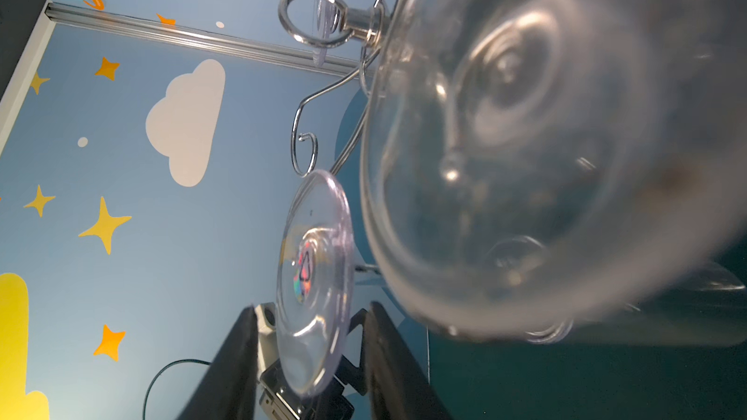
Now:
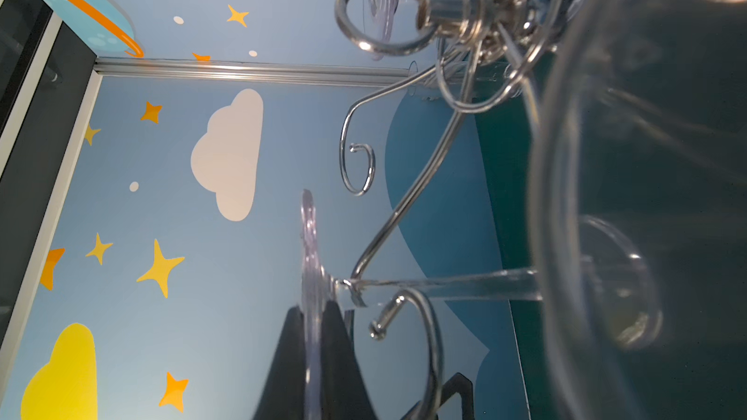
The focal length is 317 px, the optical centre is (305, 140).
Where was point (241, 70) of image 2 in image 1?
[206, 39]
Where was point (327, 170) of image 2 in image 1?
[281, 148]
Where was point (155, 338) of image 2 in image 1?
[93, 292]
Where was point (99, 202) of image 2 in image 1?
[43, 154]
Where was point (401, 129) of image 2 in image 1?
[353, 117]
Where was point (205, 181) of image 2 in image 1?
[159, 145]
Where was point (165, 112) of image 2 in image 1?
[122, 71]
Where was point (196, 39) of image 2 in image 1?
[161, 1]
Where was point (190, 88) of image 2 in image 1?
[150, 50]
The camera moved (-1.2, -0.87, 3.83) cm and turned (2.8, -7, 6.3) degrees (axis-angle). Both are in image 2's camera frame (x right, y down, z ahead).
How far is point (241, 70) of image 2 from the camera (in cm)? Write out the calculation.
In image 1: (206, 39)
Lens distortion: small
Without the rotation = (206, 39) rotated by (-2.8, 7, -6.3) degrees = (239, 67)
Disparity in y = 67 - 70 = -3 px, too small to triangulate
Depth ≈ 81.7 cm
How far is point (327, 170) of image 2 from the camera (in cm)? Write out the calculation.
In image 1: (281, 148)
Lens distortion: small
Without the rotation = (281, 148) rotated by (-2.8, 7, -6.3) degrees = (322, 164)
Disparity in y = 164 - 170 = -6 px, too small to triangulate
Depth ≈ 74.5 cm
